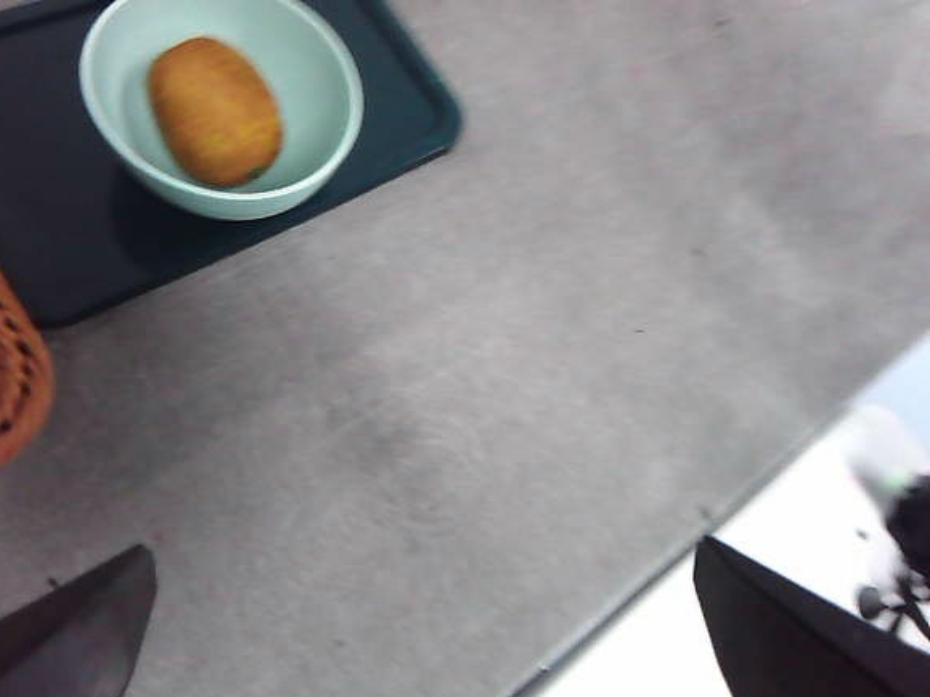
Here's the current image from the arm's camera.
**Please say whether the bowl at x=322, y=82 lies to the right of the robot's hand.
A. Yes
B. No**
B

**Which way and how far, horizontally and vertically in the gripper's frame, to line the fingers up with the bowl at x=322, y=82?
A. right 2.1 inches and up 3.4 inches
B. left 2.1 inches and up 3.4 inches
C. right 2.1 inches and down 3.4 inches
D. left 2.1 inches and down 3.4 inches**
B

